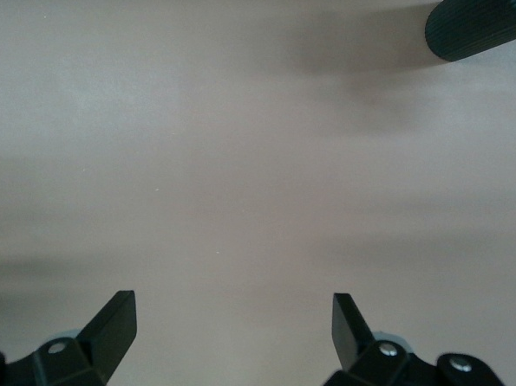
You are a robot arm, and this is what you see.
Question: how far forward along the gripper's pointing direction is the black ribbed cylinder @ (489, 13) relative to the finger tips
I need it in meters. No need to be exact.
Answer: 0.24 m or so.

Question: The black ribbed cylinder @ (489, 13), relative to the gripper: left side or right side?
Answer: My answer: right.

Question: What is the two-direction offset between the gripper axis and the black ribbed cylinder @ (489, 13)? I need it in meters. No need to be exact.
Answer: It's 0.28 m right and 0.22 m up.

